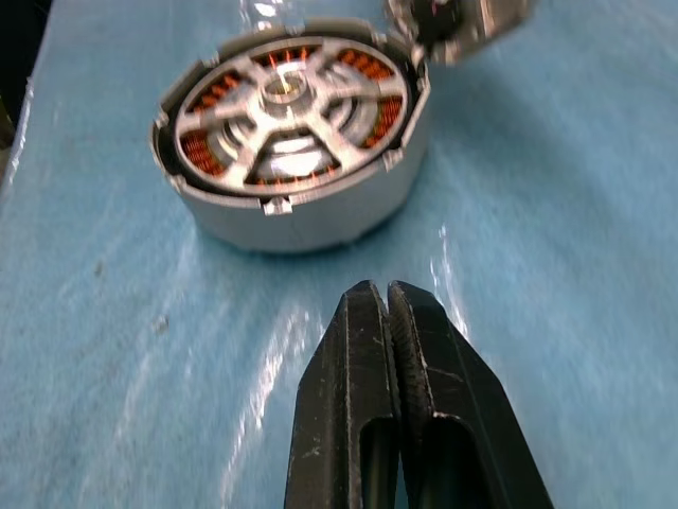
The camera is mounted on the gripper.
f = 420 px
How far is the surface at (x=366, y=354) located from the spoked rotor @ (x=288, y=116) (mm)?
Approximately 97 millimeters.

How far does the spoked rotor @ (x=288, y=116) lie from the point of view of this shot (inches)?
5.5 inches.

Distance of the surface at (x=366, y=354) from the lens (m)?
The surface at (x=366, y=354) sits about 0.068 meters away.

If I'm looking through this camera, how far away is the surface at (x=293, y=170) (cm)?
The depth is 13.0 centimeters.

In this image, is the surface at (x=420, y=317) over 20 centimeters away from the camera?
no

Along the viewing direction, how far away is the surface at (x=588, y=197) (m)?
The depth is 0.142 meters.

